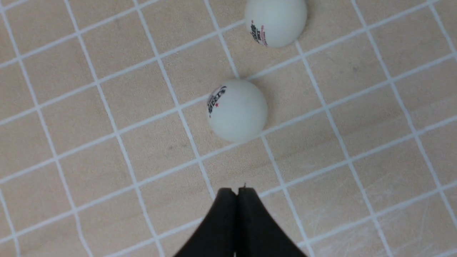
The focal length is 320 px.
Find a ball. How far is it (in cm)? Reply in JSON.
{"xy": [237, 109], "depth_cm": 18.9}
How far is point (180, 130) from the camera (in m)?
0.23
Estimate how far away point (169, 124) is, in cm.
22.9
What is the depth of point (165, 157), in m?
0.23
